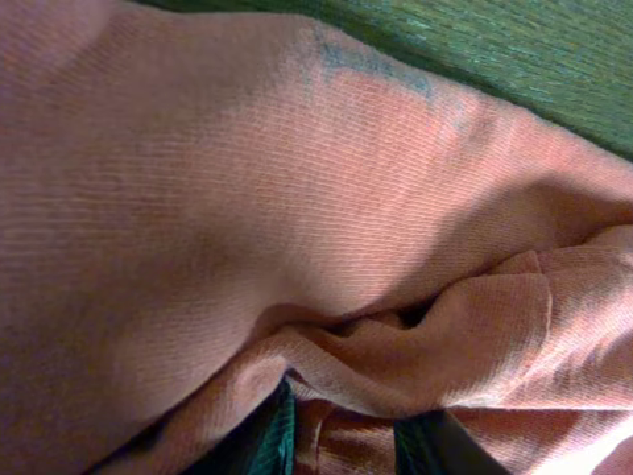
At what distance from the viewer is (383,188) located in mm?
90

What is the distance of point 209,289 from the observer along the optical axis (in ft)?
0.254

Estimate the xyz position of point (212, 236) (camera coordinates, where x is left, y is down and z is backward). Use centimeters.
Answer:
(1.8, 0.0, -7.6)

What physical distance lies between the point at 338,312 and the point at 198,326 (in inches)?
1.20

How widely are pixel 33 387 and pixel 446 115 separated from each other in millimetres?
92

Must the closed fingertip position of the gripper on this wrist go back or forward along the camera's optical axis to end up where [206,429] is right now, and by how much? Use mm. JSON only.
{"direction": "back", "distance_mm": 19}

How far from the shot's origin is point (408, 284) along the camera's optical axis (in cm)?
10.0

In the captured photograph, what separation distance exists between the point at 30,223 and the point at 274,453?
51 mm

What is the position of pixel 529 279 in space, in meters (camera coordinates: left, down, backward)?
(-0.053, 0.010, -0.103)

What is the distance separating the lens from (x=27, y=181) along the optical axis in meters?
0.064

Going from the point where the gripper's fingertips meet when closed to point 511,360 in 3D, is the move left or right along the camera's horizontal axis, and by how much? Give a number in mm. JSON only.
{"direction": "right", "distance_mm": 38}

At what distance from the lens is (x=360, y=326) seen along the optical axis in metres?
0.093

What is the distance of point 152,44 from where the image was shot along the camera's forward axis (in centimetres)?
6.9

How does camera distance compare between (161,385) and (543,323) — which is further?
(543,323)

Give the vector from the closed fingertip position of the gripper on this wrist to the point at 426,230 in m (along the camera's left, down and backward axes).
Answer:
(-0.021, -0.036, -0.004)

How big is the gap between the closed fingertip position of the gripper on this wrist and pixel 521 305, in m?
0.047

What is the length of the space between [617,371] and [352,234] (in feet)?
0.279

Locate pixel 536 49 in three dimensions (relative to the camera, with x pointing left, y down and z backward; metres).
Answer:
(-0.052, -0.045, -0.098)

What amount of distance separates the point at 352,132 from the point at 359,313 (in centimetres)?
4.0

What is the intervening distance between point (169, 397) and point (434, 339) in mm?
54

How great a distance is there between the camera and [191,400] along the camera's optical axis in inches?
3.10

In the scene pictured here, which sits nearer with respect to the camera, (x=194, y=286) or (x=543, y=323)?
(x=194, y=286)

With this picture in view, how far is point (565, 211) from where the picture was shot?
120mm

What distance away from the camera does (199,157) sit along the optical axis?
0.071m
